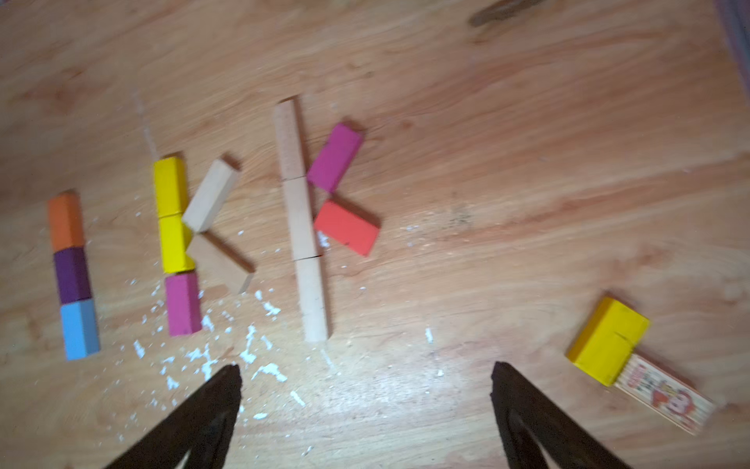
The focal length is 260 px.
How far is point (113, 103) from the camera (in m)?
0.331
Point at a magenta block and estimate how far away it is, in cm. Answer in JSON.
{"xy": [326, 171], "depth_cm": 26.1}
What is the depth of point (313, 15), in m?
0.286
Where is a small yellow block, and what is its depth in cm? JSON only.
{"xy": [602, 347], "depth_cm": 21.2}
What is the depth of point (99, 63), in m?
0.338
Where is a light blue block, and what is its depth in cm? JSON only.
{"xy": [79, 315], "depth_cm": 31.2}
